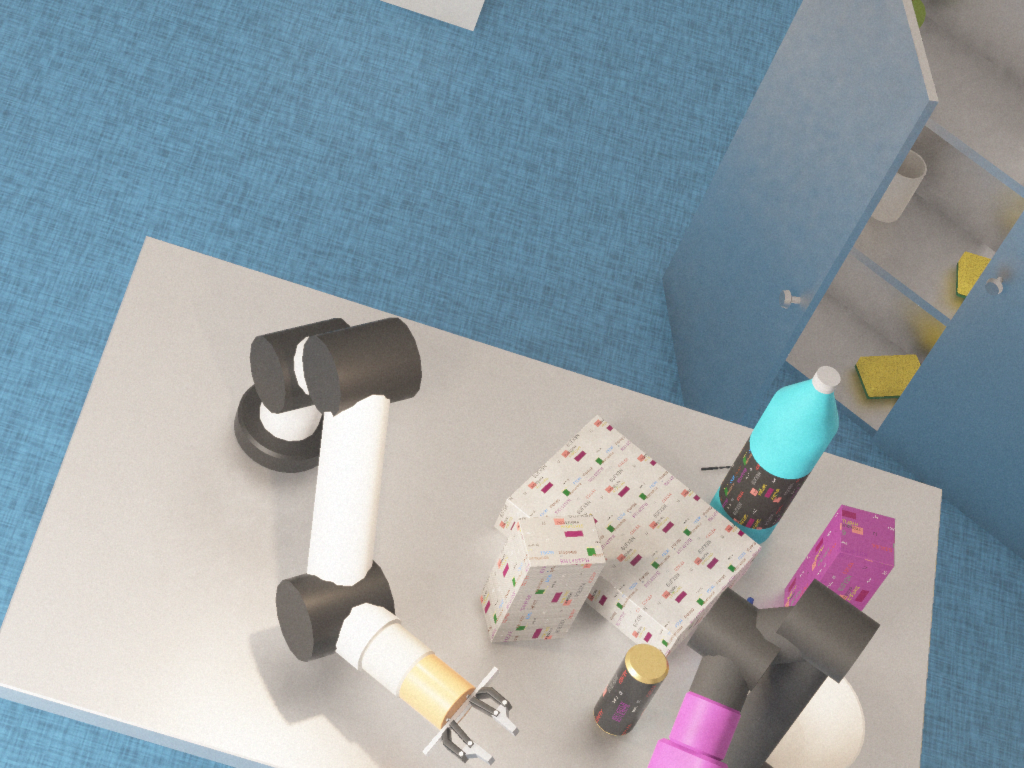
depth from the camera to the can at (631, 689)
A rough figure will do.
2.9 m.
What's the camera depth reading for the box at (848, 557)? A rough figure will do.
3.0 m.
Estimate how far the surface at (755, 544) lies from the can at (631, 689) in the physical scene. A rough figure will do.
0.3 m.
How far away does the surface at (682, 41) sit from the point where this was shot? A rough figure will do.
4.7 m.
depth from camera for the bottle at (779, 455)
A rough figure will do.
3.0 m.
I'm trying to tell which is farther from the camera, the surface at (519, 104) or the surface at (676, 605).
The surface at (519, 104).
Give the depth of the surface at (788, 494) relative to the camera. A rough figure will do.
3.1 m.
